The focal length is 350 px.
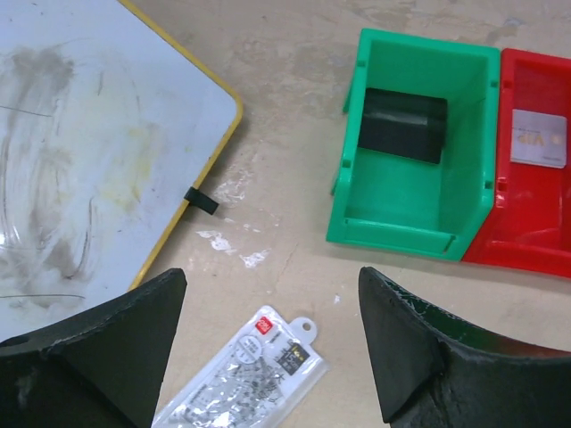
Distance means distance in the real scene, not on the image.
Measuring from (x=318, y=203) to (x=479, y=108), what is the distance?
16.5cm

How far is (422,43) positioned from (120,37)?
0.252 m

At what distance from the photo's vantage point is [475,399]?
59 millimetres

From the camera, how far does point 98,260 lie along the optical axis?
0.947 ft

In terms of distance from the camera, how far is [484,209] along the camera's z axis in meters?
0.269

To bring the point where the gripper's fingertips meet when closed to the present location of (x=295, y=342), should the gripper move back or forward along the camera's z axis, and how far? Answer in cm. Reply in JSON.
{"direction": "forward", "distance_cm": 16.7}

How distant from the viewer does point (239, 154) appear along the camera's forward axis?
35.6cm

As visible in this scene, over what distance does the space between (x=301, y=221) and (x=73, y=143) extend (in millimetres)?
205

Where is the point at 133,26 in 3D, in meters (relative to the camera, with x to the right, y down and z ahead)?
(-0.129, -0.158, 0.283)

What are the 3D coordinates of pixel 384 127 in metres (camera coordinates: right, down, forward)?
(0.095, -0.090, 0.351)

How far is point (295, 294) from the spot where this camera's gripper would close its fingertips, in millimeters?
188

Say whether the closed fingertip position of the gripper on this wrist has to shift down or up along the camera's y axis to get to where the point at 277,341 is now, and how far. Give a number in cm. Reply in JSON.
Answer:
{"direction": "down", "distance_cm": 8.8}

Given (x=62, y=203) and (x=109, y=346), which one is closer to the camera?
(x=109, y=346)

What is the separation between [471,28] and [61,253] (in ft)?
1.534

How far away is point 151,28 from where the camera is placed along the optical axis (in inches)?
11.44

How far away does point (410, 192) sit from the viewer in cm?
34.7

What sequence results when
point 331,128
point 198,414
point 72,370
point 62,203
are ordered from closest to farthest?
1. point 72,370
2. point 62,203
3. point 198,414
4. point 331,128

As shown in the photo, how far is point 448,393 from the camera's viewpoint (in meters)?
0.068

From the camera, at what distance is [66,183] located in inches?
10.70

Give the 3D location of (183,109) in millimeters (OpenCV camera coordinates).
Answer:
(-96, -97, 311)

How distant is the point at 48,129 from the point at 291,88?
226mm

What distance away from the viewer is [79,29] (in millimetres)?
265

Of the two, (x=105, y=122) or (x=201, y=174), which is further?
(x=201, y=174)

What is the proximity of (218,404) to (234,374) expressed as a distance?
28mm

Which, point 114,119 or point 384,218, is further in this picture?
point 384,218

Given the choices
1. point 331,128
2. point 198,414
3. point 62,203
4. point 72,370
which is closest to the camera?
point 72,370

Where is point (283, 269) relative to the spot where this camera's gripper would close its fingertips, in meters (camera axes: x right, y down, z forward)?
(0.002, 0.026, 0.185)
